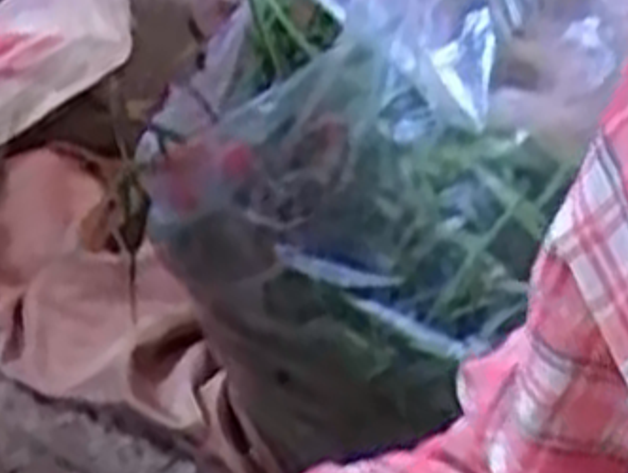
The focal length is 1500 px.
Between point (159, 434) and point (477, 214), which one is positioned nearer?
point (477, 214)

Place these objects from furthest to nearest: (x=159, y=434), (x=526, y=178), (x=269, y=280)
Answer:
(x=159, y=434) → (x=269, y=280) → (x=526, y=178)

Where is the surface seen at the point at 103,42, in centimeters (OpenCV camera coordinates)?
(-11.2, -10.3, 80.1)

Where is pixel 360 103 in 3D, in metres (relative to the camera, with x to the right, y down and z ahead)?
(0.027, -0.078, 0.890)

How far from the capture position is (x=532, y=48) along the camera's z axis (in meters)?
0.90

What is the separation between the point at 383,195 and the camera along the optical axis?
0.88 meters

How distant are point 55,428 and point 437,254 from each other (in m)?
0.43

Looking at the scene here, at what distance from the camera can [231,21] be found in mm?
1011

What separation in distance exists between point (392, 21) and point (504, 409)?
0.51 metres

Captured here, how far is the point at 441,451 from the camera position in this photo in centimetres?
42.1

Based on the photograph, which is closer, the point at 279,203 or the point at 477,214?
the point at 477,214

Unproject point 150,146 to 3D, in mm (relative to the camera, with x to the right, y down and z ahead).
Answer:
(-105, -58, 962)

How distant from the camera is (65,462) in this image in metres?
1.13

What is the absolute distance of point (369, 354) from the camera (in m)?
0.88

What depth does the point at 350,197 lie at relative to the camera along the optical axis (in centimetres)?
90.0

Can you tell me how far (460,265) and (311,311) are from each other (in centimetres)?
11.2

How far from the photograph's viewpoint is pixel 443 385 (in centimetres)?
86.6

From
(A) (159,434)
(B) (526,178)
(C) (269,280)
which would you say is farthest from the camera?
(A) (159,434)

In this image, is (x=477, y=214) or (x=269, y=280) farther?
(x=269, y=280)

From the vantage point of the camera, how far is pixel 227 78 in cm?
104.5

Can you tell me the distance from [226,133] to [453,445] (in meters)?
0.55

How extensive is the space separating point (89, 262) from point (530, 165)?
49.5 cm

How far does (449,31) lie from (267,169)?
5.58 inches
